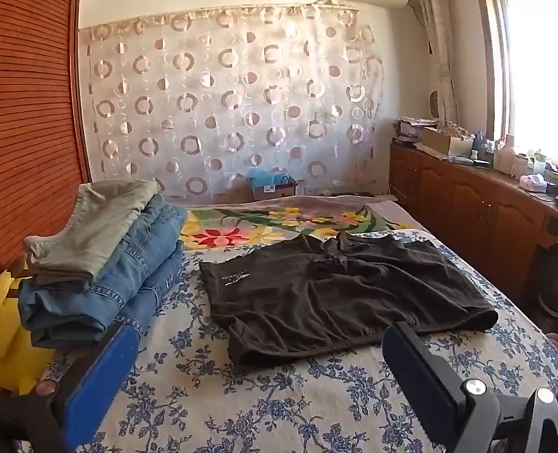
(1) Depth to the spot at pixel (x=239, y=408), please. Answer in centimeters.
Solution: 24.2 centimeters
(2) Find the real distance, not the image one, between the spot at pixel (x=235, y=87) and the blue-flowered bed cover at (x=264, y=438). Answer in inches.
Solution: 82.8 inches
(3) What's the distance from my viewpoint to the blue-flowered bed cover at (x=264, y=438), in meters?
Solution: 0.211 meters
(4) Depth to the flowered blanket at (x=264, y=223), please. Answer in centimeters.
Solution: 133.5 centimeters
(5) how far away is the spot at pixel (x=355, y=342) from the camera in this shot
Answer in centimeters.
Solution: 31.2 centimeters
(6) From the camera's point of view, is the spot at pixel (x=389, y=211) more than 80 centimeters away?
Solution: yes
